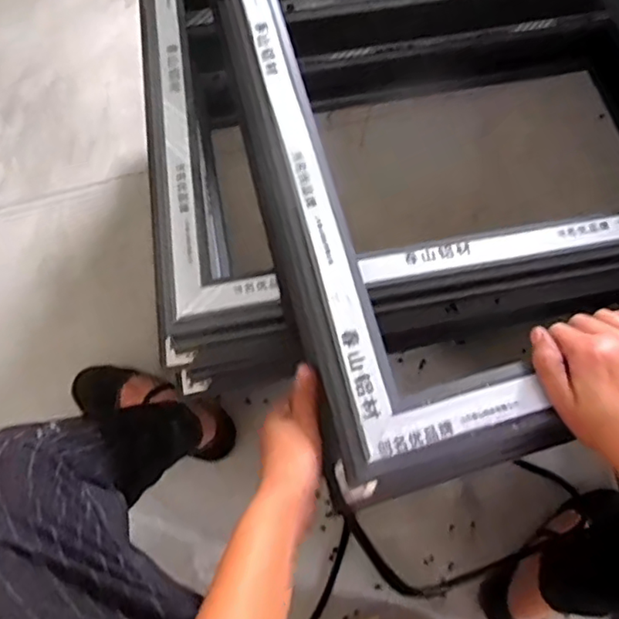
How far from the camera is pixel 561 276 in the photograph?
25.26 inches

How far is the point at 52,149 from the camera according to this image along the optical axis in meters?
1.076

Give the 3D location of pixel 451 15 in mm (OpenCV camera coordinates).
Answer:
(285, -596, 1063)

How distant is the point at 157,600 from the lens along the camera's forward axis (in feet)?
1.538

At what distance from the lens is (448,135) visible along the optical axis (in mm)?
1079

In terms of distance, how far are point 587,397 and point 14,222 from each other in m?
0.952

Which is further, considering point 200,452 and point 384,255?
point 200,452

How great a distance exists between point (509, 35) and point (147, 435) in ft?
2.979

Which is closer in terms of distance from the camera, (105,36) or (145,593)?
(145,593)

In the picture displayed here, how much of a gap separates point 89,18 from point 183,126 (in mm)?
722

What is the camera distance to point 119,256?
1059 mm

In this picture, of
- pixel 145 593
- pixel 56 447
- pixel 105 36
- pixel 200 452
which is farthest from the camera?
pixel 105 36

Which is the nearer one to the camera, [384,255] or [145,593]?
[145,593]

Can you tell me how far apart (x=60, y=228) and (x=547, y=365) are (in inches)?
34.16

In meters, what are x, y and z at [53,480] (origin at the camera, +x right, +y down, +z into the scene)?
(-0.201, 0.125, 0.511)

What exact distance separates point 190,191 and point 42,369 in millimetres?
540

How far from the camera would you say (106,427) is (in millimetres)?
641

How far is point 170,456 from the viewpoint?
735 millimetres

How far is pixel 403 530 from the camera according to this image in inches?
35.59

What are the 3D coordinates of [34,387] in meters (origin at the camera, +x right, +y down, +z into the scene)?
(-0.439, 0.107, 1.002)

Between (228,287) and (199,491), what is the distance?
1.456 feet

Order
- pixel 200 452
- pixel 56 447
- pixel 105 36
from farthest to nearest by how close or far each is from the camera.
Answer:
pixel 105 36, pixel 200 452, pixel 56 447

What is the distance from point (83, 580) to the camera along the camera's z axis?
45.7cm
